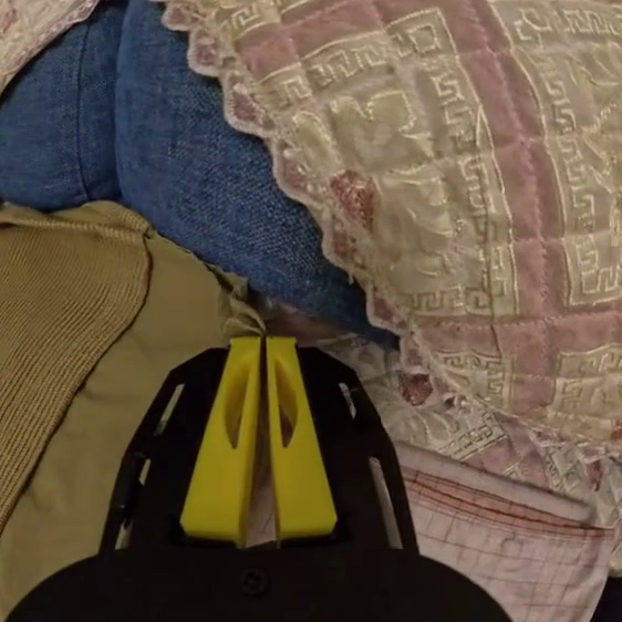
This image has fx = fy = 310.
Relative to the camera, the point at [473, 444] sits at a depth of 28.9 cm.
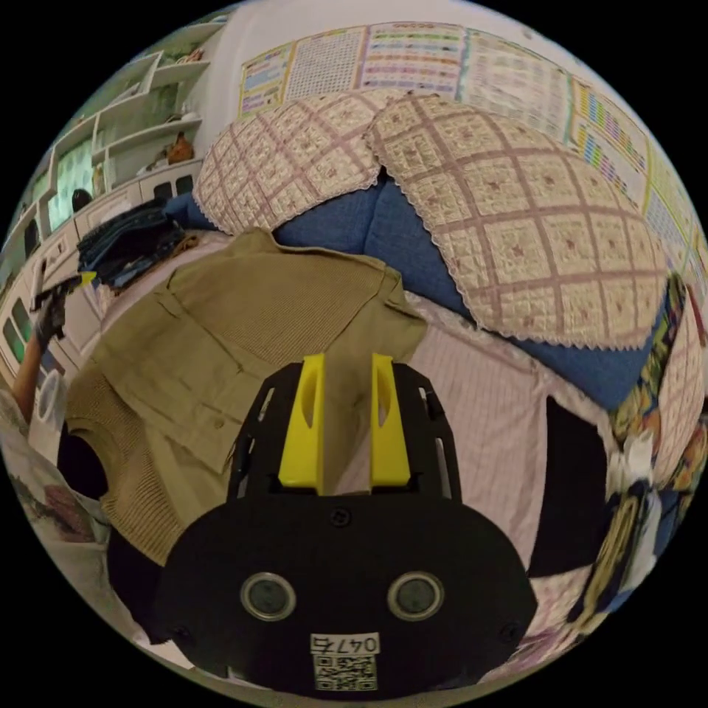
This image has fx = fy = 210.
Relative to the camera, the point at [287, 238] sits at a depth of 75.3 cm.
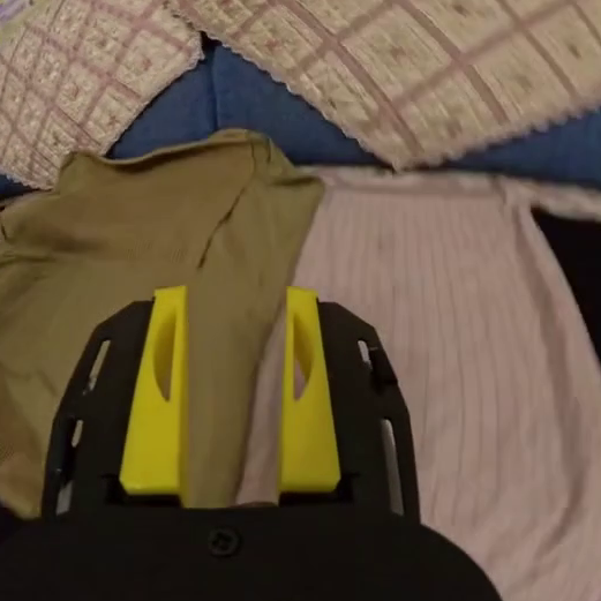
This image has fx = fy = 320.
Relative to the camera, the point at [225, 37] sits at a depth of 67.3 cm.
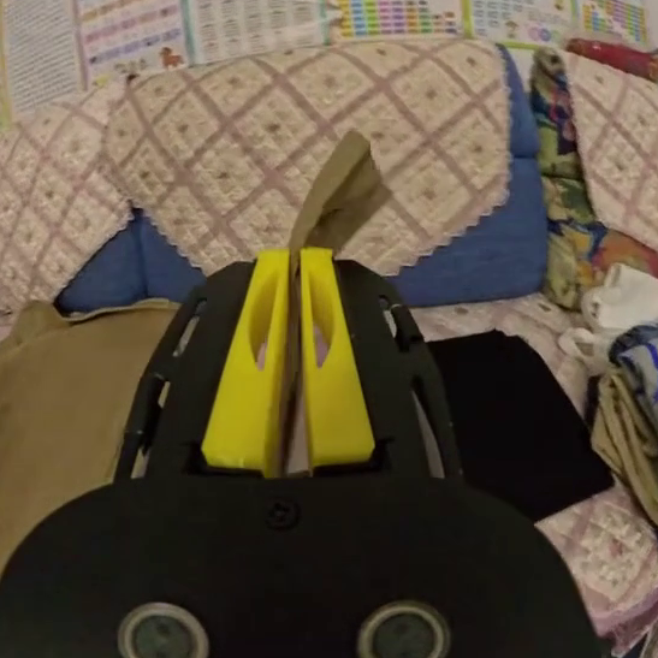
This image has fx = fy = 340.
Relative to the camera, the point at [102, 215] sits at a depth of 94.8 cm.
